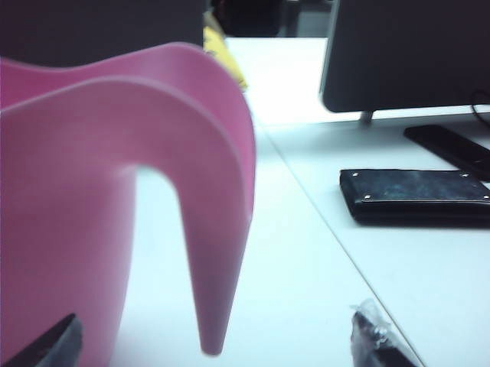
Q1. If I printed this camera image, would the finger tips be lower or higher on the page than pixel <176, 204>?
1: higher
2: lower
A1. 2

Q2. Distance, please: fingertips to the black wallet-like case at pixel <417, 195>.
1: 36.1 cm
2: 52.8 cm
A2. 1

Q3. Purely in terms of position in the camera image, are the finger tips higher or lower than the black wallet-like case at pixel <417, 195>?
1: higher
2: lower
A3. 2

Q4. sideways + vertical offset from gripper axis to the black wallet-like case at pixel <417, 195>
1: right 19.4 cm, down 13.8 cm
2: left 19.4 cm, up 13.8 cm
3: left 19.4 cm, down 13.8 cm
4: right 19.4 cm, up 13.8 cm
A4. 1

